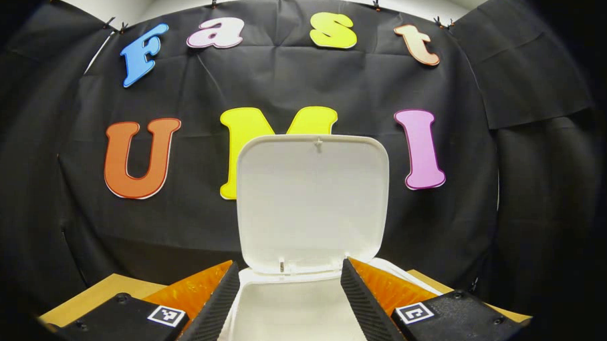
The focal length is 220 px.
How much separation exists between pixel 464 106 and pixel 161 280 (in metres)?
1.267

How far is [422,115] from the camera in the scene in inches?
23.74

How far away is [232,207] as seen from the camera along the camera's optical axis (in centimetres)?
54.2

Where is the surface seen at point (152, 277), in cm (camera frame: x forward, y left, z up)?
(46.5, 47.1, -38.7)

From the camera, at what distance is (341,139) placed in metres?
0.238

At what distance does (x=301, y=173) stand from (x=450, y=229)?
0.671 m

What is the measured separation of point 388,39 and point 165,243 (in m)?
1.124

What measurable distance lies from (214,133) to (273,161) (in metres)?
0.407

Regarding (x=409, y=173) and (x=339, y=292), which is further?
(x=409, y=173)

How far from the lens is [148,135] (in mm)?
517

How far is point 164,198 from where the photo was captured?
50.8 cm

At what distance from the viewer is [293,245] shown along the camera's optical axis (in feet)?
0.783

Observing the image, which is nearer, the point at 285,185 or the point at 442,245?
the point at 285,185

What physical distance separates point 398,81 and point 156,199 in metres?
0.875

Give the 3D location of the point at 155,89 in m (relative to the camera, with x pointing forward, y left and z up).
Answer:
(0.529, 0.480, 0.306)

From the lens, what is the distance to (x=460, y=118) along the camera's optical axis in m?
0.617

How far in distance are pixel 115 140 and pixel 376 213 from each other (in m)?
0.749

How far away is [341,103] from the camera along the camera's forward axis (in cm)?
61.1

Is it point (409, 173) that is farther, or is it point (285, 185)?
point (409, 173)

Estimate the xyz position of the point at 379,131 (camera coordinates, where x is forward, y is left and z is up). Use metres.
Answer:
(0.598, -0.226, 0.132)

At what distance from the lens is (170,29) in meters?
0.538
